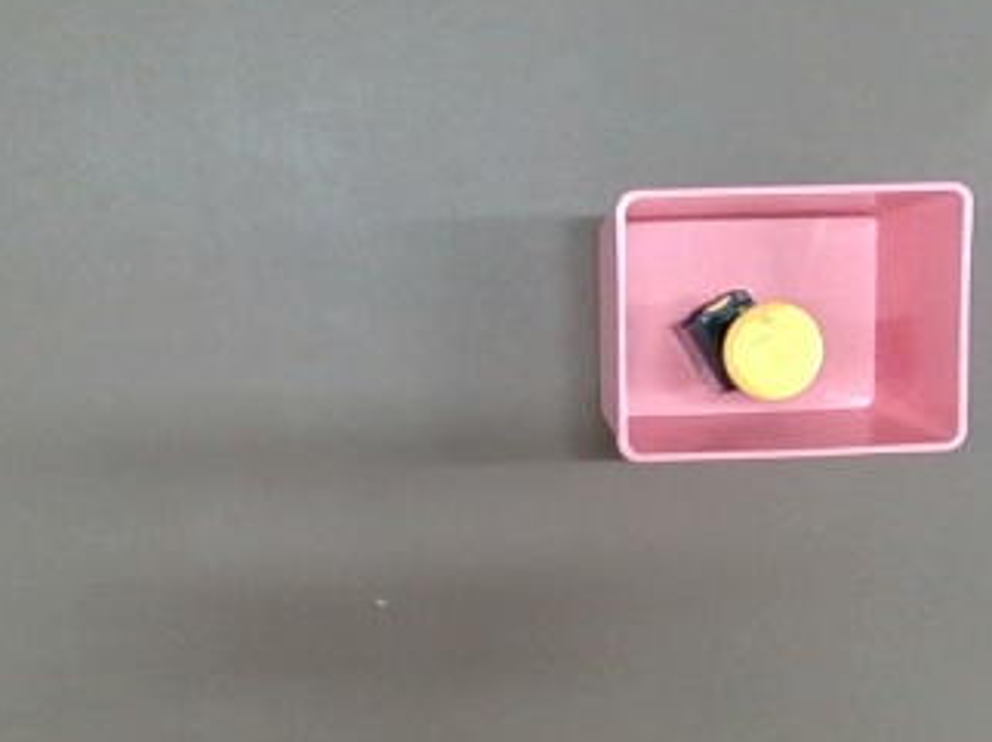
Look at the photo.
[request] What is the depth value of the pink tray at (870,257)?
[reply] roughly 54.5cm
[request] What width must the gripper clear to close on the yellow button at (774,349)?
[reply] roughly 4.1cm
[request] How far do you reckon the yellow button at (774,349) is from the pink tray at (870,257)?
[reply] roughly 11.2cm
